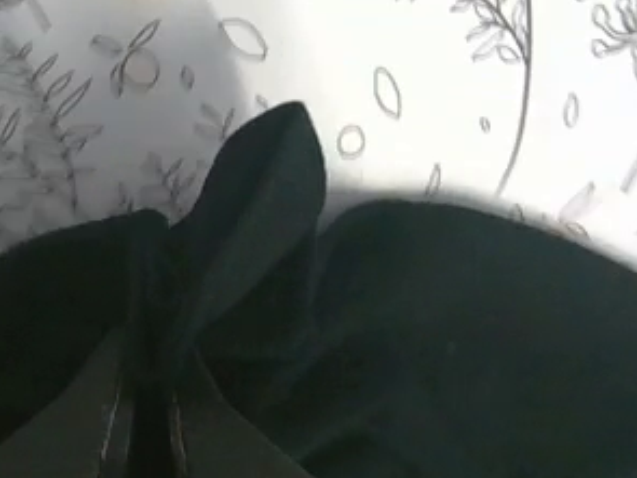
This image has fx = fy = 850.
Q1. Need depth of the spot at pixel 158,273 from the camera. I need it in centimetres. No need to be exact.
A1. about 14 cm

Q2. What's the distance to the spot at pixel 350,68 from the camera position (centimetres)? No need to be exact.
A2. about 16 cm

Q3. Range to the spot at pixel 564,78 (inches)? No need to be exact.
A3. about 7 in

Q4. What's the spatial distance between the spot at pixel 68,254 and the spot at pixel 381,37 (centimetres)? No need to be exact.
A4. about 7 cm

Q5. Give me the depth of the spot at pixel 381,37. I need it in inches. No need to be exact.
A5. about 6 in

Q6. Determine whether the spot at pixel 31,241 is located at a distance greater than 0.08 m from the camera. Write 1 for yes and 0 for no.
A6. 1

